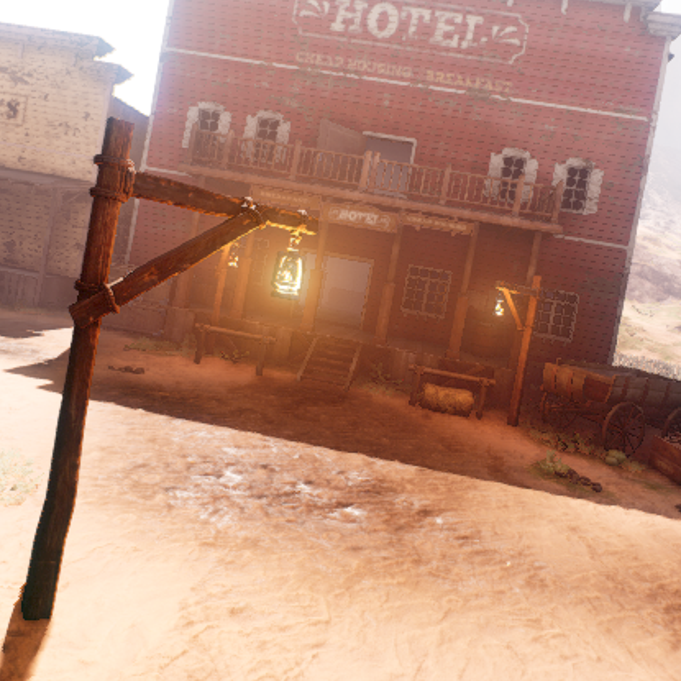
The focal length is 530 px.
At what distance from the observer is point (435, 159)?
1600 cm

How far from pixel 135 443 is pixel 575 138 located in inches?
585

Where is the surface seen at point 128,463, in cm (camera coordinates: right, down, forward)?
(-247, 142, 667)

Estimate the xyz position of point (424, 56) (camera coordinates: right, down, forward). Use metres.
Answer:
(2.69, -9.09, 15.76)

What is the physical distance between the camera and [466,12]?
1541 centimetres

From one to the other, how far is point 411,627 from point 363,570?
801mm

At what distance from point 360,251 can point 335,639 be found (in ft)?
44.6

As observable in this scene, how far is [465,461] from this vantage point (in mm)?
8664

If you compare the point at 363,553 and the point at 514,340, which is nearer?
the point at 363,553

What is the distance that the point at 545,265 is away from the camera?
15.8 m

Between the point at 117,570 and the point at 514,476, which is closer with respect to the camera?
the point at 117,570

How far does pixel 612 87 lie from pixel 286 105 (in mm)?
10334

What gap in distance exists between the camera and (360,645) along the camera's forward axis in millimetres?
4075

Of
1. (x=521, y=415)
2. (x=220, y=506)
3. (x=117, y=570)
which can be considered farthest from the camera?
(x=521, y=415)

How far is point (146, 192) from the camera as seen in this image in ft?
12.1

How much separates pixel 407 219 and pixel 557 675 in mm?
10792

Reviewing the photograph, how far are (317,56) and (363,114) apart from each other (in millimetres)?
2432

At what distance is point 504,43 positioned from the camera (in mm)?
15299

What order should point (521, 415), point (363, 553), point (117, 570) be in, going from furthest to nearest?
point (521, 415) → point (363, 553) → point (117, 570)

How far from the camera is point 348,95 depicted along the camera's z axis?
53.4 feet

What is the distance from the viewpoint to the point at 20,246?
60.6ft

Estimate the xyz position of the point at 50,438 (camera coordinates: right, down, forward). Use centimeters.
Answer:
(-358, 118, 705)

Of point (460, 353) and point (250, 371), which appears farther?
point (460, 353)
